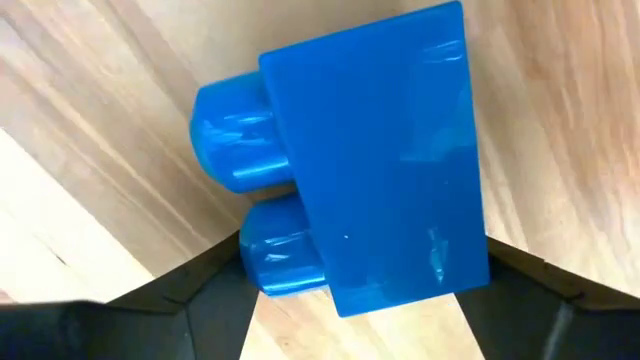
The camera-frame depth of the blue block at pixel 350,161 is 66 millimeters.
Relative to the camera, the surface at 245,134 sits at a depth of 69 millimeters.
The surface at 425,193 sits 68 millimeters from the camera.
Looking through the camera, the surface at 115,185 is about 91 millimeters away.
